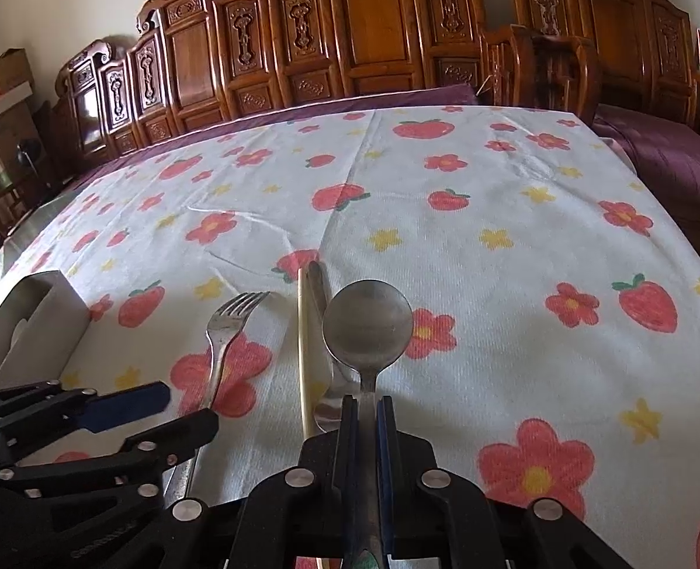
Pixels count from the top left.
| nearest pick (the table located at 543,206, the round-bowled spoon located at 368,323) | the round-bowled spoon |
| the spot at pixel 572,434 observed depth | 13 cm |
| distant one of the spot at pixel 628,200, the spot at pixel 436,417 | the spot at pixel 628,200 |
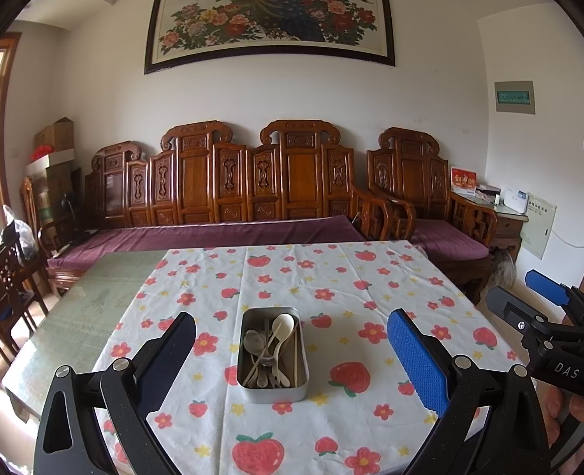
| nearest pick (the strawberry-print tablecloth located at 331,284, the rectangular metal tin located at 273,390) | the rectangular metal tin |
| the white spoon located at 283,327 observed depth | 50 cm |
| distant one of the spot at pixel 167,325, the spot at pixel 469,133 | the spot at pixel 469,133 |
